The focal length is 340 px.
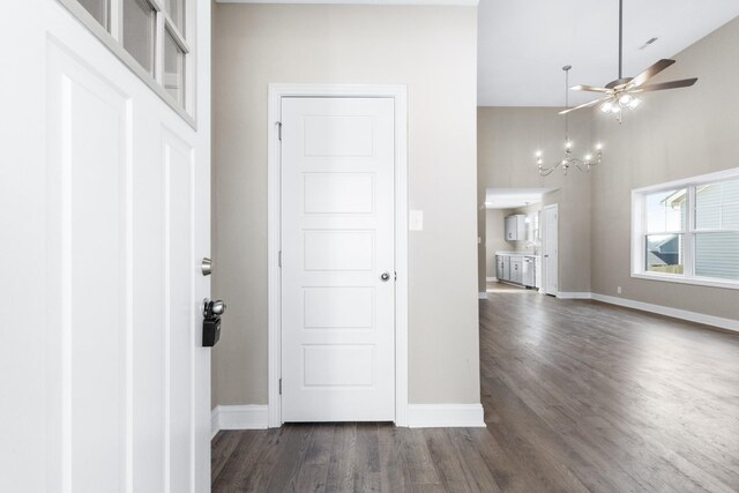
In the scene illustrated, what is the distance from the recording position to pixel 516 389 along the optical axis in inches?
105

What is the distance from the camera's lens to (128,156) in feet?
2.13

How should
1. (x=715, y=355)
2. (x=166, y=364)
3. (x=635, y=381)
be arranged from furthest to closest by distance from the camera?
1. (x=715, y=355)
2. (x=635, y=381)
3. (x=166, y=364)

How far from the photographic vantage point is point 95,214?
56 cm

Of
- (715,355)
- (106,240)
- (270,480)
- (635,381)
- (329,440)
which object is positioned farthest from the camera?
(715,355)

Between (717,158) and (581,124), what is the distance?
2.91m

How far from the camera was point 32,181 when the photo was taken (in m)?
0.43

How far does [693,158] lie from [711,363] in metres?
3.13

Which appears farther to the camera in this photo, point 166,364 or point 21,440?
point 166,364

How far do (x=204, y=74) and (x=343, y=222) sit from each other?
4.16 ft

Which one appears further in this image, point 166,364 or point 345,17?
point 345,17

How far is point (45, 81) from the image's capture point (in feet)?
1.46

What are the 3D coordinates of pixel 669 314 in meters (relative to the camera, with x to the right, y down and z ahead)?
(4.60, 1.05, 5.29)

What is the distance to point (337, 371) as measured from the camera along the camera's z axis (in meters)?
2.19

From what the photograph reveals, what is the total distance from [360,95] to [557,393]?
256 centimetres

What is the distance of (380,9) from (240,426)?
108 inches

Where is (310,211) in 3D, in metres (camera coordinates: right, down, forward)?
(-0.38, -0.22, 2.20)

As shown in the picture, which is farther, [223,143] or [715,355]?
[715,355]

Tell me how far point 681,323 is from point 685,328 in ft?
1.12

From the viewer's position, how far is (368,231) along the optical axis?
7.22 ft

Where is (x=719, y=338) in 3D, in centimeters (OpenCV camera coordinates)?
(404, 107, 397)

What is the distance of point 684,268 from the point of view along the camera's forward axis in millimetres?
5207

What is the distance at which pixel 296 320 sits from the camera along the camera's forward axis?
219cm
